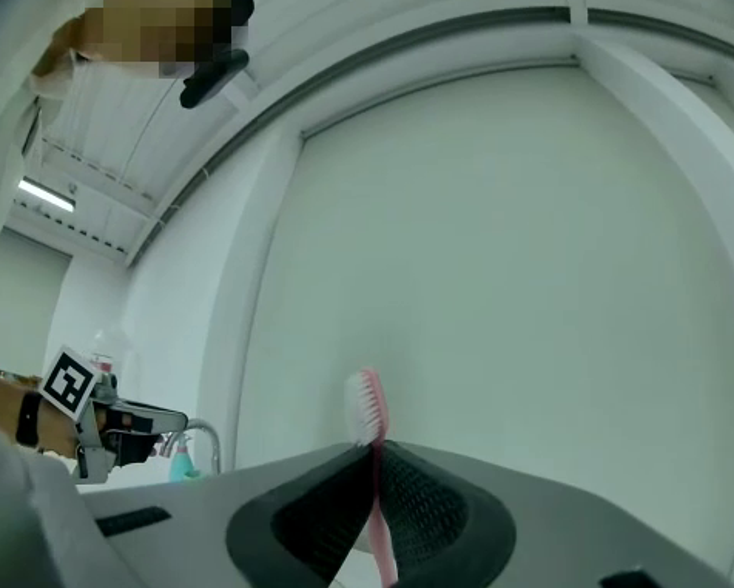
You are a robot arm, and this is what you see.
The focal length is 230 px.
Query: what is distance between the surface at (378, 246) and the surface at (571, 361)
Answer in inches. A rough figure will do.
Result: roughly 22 in
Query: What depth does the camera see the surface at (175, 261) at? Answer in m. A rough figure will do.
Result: I'd say 1.30 m.
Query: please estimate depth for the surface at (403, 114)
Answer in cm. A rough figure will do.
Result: 97 cm.
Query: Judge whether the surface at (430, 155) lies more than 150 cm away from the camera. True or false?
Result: False
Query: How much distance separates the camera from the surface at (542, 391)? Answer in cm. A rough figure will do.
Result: I'd estimate 35 cm.
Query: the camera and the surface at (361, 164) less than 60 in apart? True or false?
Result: True
